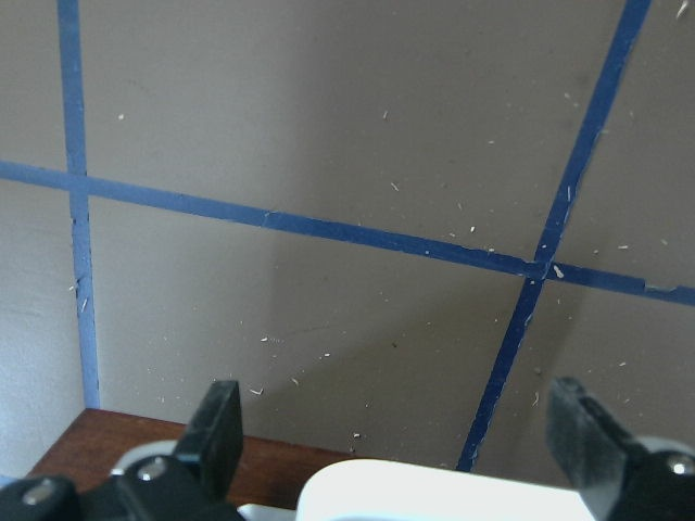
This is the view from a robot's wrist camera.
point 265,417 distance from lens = 0.314 m
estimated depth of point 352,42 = 0.221 m
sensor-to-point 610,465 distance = 0.104 m
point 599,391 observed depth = 0.286 m
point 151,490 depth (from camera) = 0.092 m
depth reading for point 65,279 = 0.284 m
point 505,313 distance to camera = 0.270 m
